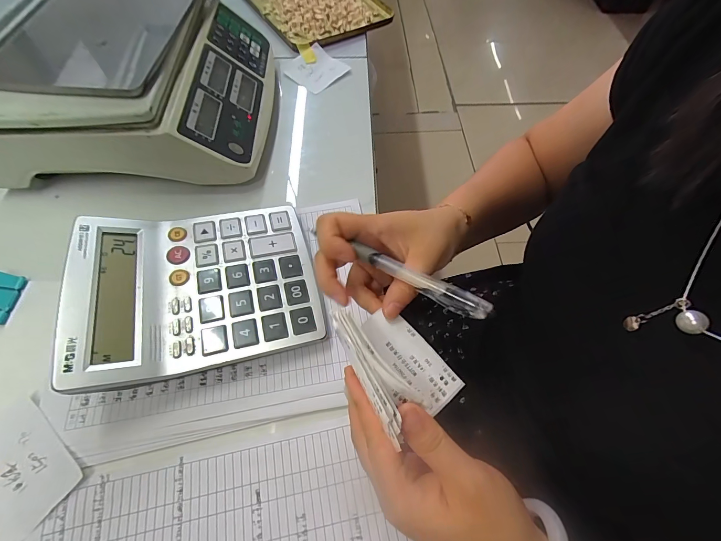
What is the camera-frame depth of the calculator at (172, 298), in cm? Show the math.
Edges: (56, 321), (323, 305)
Actual span across the line of sight ≈ 24.6 cm
Span in the image = √((323 − 56)² + (321 − 305)²) = 267 px
Focal length ≈ 330 px
Depth = focal length × actual span ÷ span in the image = 330 × 24.6 ÷ 267 = 30.4 cm
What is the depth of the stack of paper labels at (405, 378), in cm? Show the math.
Edges: (335, 305), (435, 415)
Actual span across the line of sight ≈ 8.9 cm
Span in the image = √((435 − 335)² + (415 − 305)²) = 149 px
Depth = focal length × actual span ÷ span in the image = 330 × 8.9 ÷ 149 = 19.7 cm
